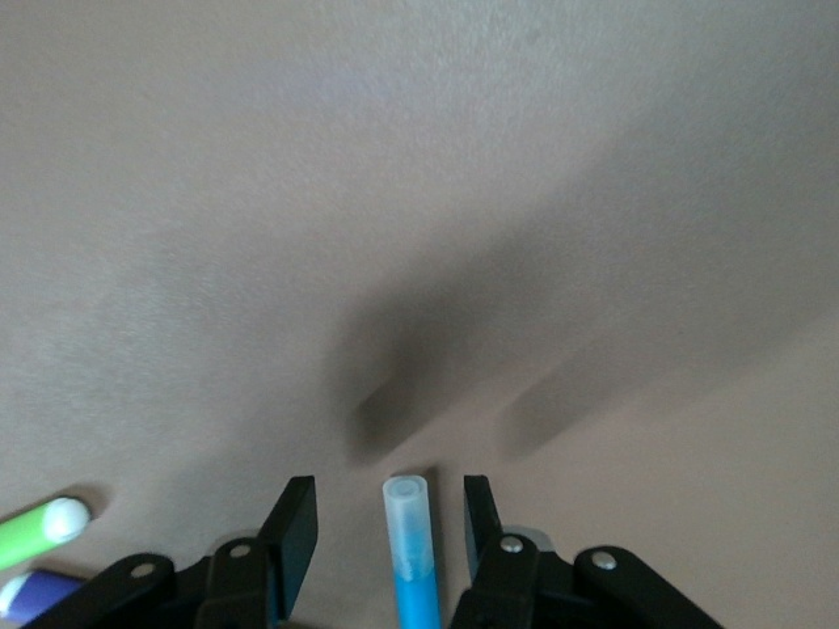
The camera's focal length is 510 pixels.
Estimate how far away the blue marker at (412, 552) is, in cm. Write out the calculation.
Real span ≈ 1.6 cm
Edges: (390, 555), (433, 550)
Span in the image = √((433 − 390)² + (555 − 550)²) = 43 px
Depth = focal length × real span ÷ span in the image = 510 × 1.6 ÷ 43 = 19.0 cm
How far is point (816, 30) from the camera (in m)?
0.142
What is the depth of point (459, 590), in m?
0.197
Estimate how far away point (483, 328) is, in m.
0.165
